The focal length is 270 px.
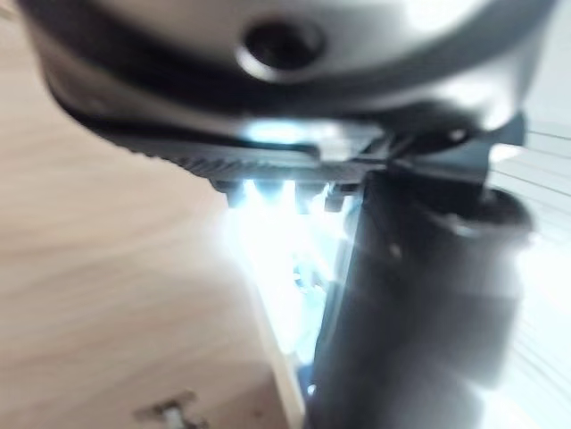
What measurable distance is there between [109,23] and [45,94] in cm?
20.1

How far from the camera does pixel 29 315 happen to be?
0.215 metres

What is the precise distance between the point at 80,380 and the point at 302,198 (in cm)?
30.0

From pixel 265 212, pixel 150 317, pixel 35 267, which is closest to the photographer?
pixel 265 212

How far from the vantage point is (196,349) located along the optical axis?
275mm

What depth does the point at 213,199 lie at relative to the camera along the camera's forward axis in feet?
0.745

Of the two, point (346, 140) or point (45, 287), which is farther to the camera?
point (45, 287)

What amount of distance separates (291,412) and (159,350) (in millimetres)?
146

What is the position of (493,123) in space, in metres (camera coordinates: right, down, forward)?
(0.037, -0.020, 0.050)

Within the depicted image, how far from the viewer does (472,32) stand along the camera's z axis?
3.9 centimetres

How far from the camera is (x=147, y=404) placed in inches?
11.00

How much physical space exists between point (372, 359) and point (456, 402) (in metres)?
0.016

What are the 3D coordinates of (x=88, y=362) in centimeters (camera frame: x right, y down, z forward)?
(-19.1, 12.1, 24.5)

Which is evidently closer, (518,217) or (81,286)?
(518,217)

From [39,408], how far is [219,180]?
0.325 m

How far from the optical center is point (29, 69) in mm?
164

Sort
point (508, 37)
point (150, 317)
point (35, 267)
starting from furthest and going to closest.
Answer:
point (150, 317) > point (35, 267) > point (508, 37)

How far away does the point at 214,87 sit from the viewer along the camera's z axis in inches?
1.84

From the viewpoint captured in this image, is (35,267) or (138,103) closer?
(138,103)

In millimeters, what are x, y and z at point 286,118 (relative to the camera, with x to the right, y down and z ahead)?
(-2, -21, 50)

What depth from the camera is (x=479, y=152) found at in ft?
0.175

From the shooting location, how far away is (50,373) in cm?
23.6

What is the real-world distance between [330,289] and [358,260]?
1.2 cm
